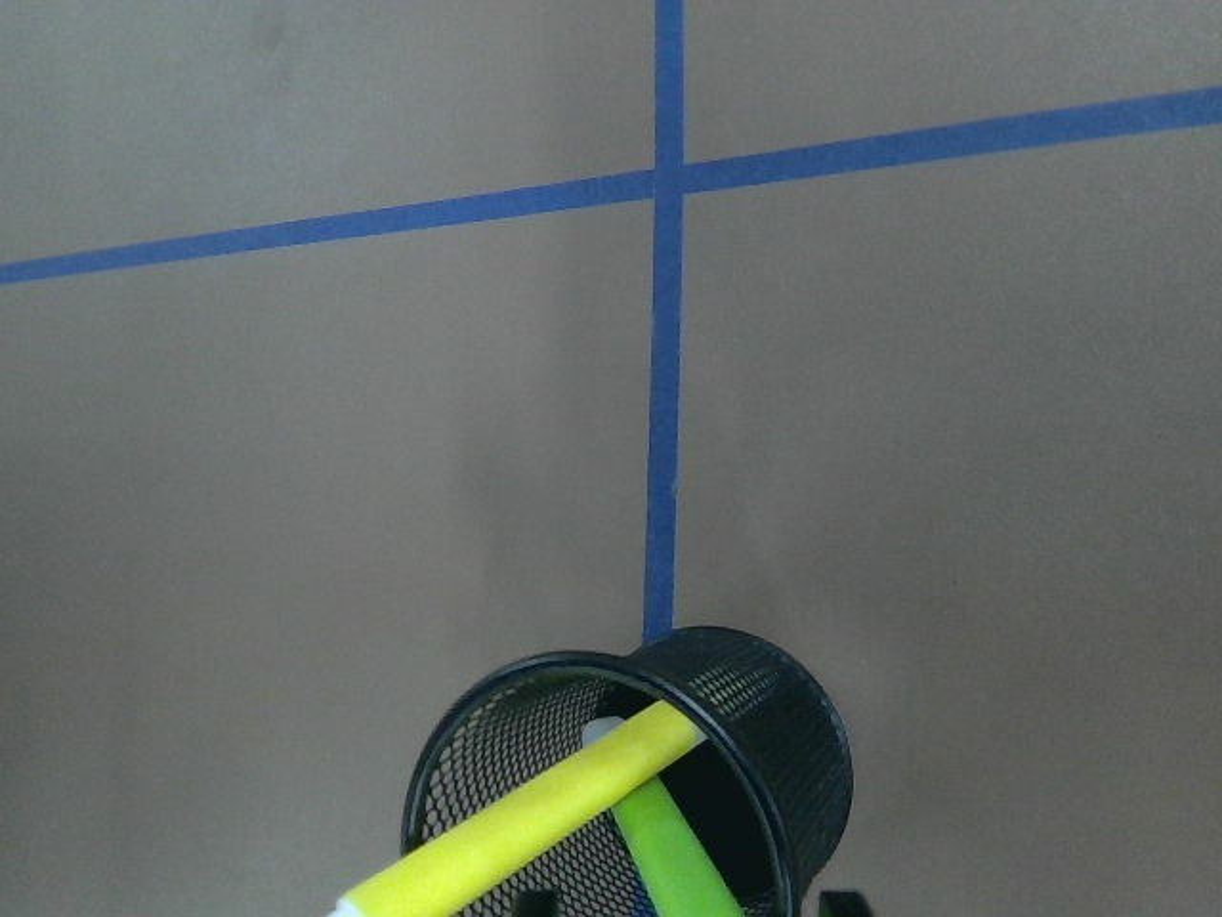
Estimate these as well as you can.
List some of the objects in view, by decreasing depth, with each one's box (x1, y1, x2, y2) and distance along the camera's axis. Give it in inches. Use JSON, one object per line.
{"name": "green highlighter", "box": [582, 718, 743, 917], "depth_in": 7.8}
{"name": "yellow highlighter", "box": [332, 701, 703, 917], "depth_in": 7.1}

